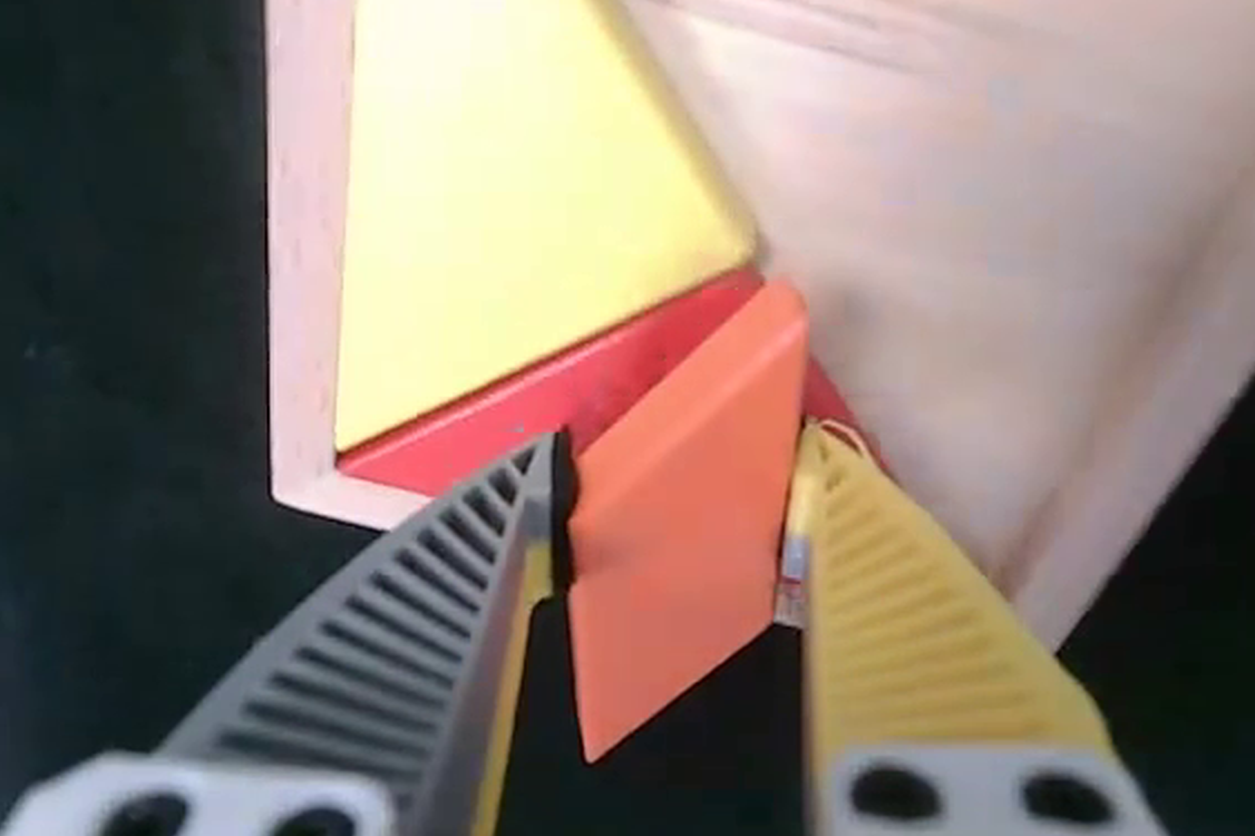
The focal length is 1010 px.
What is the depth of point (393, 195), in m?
0.125
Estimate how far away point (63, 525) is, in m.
0.173
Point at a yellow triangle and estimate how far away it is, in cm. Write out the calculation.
Position in the image: (540, 197)
Opposite edges: (352, 116), (695, 132)
Size in the image = √((695 − 352)² + (132 − 116)²) = 343 px
Physical size ≈ 4.1 cm
Depth = focal length × physical size ÷ size in the image = 1010 × 4.1 ÷ 343 = 12.1 cm
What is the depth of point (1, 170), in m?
0.136
